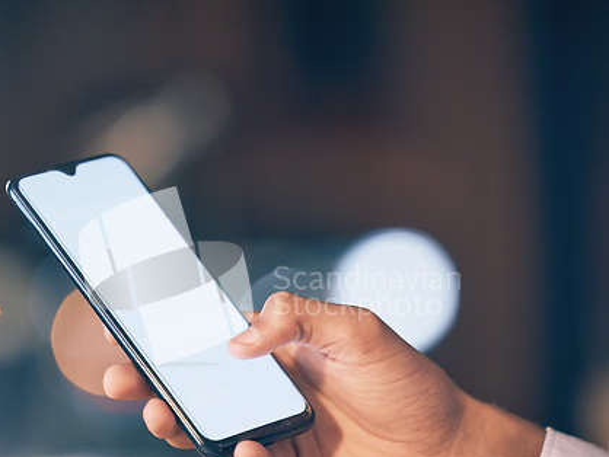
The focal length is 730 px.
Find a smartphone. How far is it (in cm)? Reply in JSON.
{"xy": [159, 303], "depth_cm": 29.8}
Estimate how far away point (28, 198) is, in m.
0.287
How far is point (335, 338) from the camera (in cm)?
30.0
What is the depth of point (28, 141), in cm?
44.6
